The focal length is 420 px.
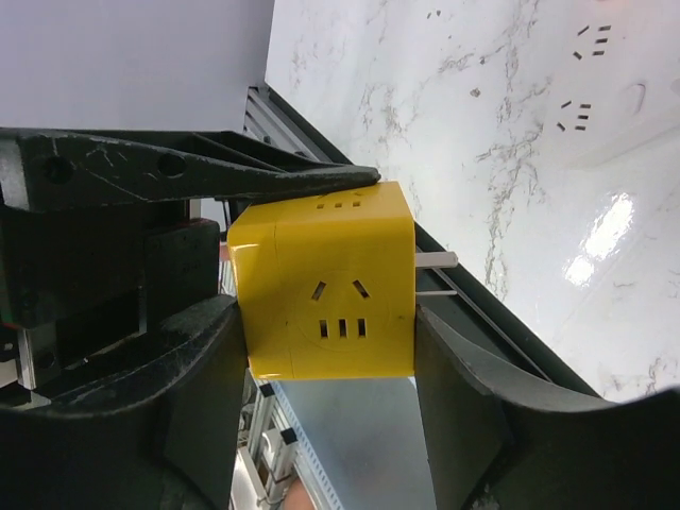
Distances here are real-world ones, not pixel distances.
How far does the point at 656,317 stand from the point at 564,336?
0.07 m

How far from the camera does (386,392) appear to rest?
52.6 cm

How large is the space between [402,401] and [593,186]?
0.33m

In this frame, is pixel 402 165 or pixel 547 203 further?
pixel 402 165

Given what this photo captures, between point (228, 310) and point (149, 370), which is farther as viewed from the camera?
point (228, 310)

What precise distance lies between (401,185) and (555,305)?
19.8 cm

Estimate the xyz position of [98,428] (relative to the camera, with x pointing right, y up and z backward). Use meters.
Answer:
(-0.029, -0.021, -0.050)

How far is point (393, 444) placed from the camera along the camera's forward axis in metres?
0.53

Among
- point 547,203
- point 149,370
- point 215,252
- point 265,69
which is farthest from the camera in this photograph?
point 265,69

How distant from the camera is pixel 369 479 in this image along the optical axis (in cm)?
59.3

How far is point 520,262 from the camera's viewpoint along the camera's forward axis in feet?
1.12

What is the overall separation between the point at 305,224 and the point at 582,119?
8.43 inches

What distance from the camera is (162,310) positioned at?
0.18 metres

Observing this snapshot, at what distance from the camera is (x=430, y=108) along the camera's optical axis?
1.298ft

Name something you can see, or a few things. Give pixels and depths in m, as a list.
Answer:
- cube [324, 282]: 0.130 m

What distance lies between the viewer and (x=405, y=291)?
0.428ft

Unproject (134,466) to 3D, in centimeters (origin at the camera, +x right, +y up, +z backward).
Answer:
(-3.0, -3.1, -6.0)

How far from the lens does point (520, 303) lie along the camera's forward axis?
346mm
